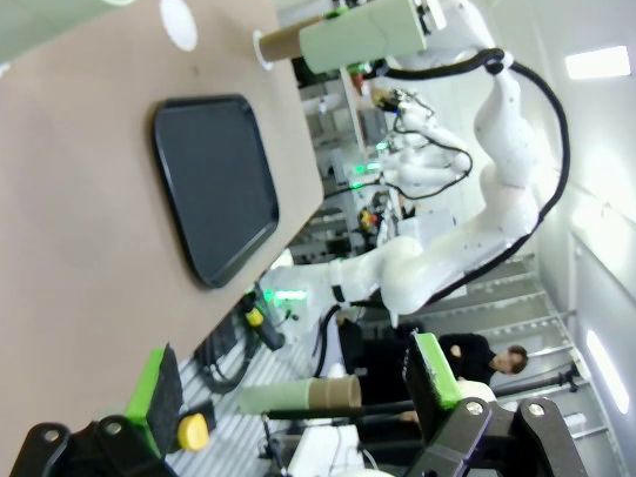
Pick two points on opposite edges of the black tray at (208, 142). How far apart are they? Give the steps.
True size ≈ 26.1 cm
Edges: (195, 99), (242, 265)
Size in the image = √((242 - 195)² + (265 - 99)²) = 173 px
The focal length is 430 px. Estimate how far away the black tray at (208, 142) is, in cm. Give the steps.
Depth = focal length · true size / size in the image = 430 · 26.1 / 173 = 64.9 cm
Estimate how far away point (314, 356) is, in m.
1.327
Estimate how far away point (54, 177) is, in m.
0.363
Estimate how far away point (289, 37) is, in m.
0.892
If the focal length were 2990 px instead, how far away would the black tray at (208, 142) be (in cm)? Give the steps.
Depth = focal length · true size / size in the image = 2990 · 26.1 / 173 = 451.1 cm
